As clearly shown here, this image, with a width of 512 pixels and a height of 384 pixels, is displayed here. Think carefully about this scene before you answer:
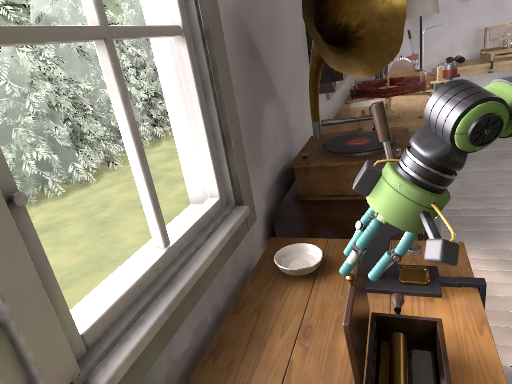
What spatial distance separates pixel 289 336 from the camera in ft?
2.329

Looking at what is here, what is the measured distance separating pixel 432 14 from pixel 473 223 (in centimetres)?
308.7

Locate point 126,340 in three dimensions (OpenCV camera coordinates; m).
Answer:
(-0.203, 0.233, 0.578)

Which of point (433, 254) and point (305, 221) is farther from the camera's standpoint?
point (305, 221)

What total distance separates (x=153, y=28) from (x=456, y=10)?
4.639 metres

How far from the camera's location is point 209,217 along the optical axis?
0.909m

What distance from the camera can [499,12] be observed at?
4.101m

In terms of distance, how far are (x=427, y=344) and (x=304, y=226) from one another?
57.5cm

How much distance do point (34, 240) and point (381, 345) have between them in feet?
1.809

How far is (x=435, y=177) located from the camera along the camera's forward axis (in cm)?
40.5

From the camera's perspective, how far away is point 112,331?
587 millimetres

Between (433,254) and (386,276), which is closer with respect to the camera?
(433,254)

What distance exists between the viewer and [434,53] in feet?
14.621

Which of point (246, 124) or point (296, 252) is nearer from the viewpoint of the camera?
point (296, 252)

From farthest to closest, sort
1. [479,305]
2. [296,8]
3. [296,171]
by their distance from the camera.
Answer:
[296,8], [296,171], [479,305]

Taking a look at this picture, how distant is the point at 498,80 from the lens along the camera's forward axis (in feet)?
1.309

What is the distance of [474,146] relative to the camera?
386 millimetres

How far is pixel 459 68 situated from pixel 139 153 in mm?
4158

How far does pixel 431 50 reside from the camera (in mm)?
4454

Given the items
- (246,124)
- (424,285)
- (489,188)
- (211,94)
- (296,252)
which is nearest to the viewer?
(424,285)

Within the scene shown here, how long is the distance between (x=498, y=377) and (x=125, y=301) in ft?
1.974

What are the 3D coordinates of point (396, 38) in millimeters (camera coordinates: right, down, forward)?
(444, -485, 1166)

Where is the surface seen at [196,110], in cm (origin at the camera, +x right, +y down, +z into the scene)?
(-14.3, -19.6, 88.9)
